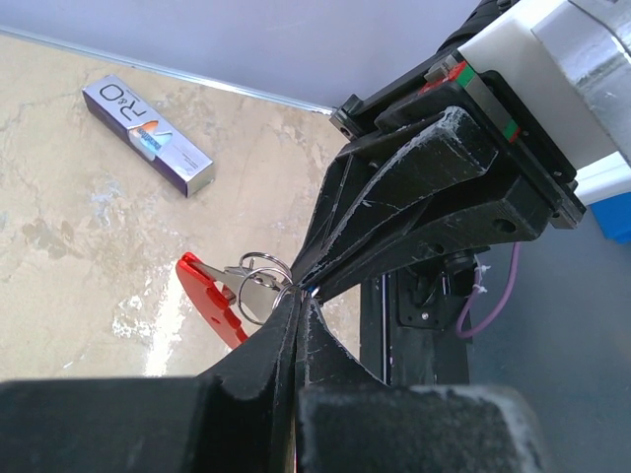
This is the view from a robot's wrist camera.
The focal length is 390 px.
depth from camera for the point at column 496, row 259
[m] About 0.602m
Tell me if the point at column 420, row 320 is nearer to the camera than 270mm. No
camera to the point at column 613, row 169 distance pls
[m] About 0.356m
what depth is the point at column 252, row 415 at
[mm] About 44mm
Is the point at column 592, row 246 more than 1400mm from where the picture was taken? No
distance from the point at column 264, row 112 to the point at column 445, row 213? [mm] About 518mm
